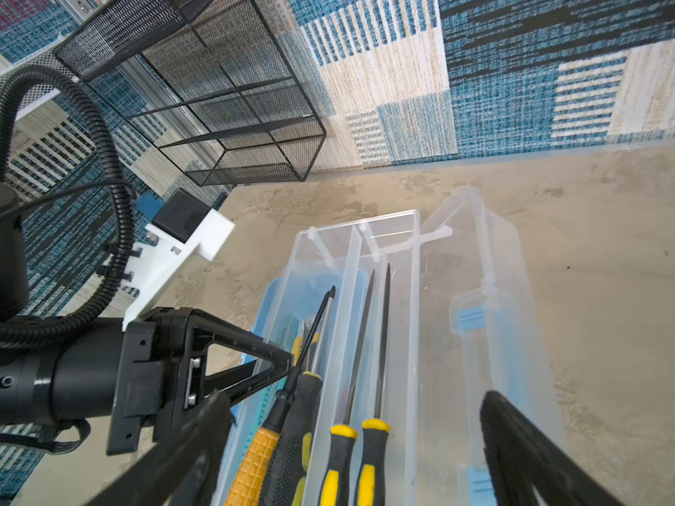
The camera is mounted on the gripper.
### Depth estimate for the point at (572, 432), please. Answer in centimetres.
Estimated at 23.8 cm.

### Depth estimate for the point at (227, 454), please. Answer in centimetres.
Estimated at 21.4 cm.

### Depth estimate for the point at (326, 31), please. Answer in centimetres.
Estimated at 44.9 cm.

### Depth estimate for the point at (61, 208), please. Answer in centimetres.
Estimated at 58.3 cm.

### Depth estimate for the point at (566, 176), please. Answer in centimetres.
Estimated at 37.7 cm.

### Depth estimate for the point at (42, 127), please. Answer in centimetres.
Estimated at 55.6 cm.

